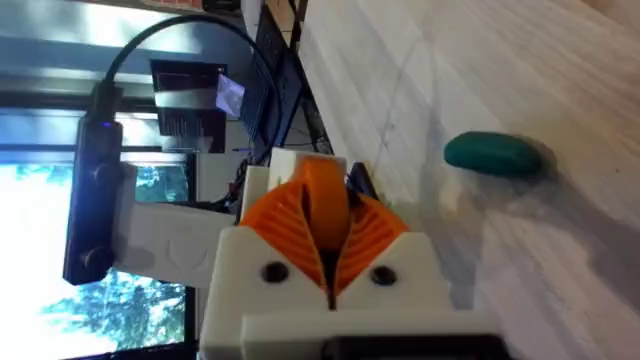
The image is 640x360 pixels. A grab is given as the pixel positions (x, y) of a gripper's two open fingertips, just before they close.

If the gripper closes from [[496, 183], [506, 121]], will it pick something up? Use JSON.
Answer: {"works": true}

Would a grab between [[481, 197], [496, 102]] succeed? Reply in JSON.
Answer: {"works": true}

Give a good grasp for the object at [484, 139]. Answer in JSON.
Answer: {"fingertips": [[493, 187], [501, 118]]}

